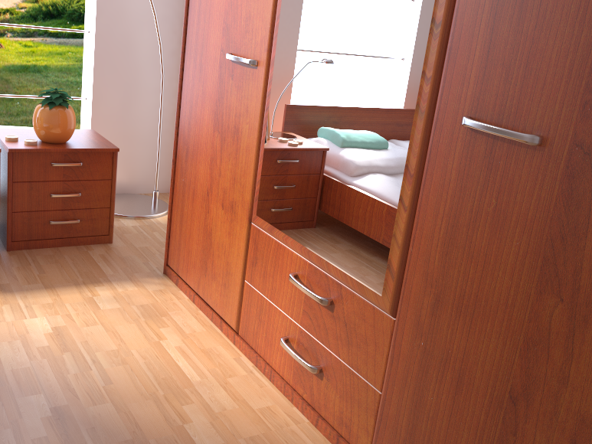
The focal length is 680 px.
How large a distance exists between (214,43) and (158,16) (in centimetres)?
136

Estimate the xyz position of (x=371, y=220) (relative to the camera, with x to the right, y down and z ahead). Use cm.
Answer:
(18, 0, 160)

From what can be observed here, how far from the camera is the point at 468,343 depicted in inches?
54.1

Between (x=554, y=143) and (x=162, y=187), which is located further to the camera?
(x=162, y=187)

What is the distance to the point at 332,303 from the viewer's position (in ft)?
5.79

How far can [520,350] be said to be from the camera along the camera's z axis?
127 centimetres

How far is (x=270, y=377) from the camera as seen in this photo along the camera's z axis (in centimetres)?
204

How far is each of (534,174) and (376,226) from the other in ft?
1.46

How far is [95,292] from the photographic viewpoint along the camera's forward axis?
2459 mm

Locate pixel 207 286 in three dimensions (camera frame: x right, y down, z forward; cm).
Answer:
(-31, 23, 238)

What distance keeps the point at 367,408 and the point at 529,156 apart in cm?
77

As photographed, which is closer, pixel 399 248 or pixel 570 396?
pixel 570 396

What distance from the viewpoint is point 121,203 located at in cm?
344

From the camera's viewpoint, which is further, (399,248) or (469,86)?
(399,248)

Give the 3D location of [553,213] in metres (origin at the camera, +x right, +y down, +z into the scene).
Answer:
(0.44, -0.01, 1.19)

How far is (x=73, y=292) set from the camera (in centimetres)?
243

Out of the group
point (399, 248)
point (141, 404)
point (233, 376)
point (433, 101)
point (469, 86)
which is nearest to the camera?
point (469, 86)

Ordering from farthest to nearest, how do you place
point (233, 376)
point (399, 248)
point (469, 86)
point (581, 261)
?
point (233, 376)
point (399, 248)
point (469, 86)
point (581, 261)

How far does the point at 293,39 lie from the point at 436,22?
0.53 meters

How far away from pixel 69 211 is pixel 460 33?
195 cm

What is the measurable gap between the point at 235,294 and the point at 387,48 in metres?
1.01

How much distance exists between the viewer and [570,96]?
1150 mm

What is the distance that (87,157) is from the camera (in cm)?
276
